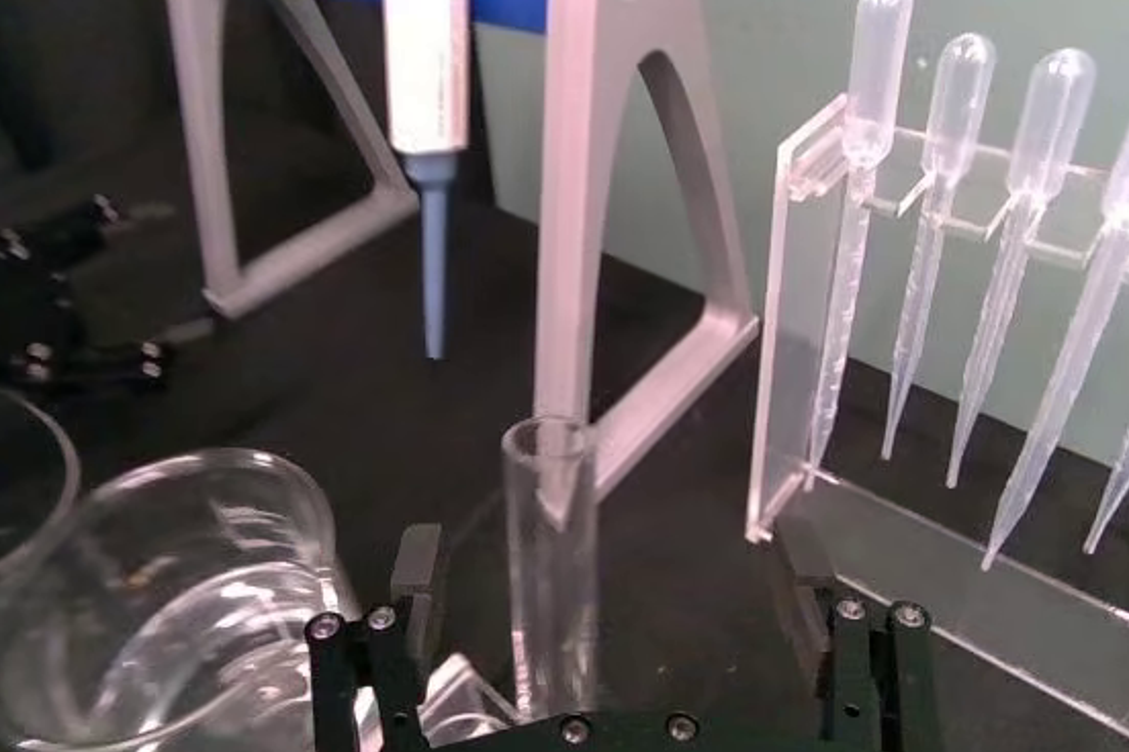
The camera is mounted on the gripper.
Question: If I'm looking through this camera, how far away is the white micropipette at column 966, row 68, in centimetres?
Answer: 20.3

